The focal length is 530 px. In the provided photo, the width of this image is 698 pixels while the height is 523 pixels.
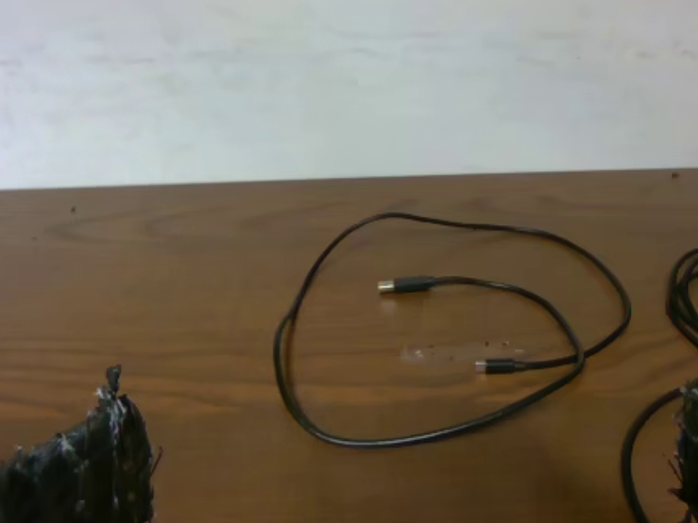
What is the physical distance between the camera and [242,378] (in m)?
0.353

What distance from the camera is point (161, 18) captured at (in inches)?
21.29

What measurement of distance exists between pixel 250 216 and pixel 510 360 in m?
0.313

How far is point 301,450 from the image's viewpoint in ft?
0.984

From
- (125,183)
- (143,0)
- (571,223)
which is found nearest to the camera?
(571,223)

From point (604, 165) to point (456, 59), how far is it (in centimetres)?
22.0

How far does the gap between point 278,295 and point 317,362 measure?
0.288 feet

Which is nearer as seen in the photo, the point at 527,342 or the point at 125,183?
the point at 527,342

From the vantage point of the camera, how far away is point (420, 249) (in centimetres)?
47.0

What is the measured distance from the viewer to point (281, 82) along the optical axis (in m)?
0.568

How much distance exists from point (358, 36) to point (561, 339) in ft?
1.200

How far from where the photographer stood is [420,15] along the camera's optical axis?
52.6 centimetres

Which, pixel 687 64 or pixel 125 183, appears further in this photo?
pixel 125 183

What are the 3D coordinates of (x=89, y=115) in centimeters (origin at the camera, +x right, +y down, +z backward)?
(-27.6, -15.7, -59.6)

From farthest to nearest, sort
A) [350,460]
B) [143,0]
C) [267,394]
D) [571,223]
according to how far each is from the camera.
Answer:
[143,0] > [571,223] > [267,394] > [350,460]

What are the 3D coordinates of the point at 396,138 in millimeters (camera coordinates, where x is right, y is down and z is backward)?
(55, -139, -593)

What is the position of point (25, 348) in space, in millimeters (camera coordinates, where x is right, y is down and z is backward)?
(-228, 62, -401)

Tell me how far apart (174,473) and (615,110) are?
555mm

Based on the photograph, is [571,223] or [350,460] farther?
[571,223]

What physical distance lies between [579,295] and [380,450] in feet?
0.665

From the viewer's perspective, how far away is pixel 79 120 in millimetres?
599

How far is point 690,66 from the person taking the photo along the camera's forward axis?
1.763 feet

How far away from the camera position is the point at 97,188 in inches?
25.19
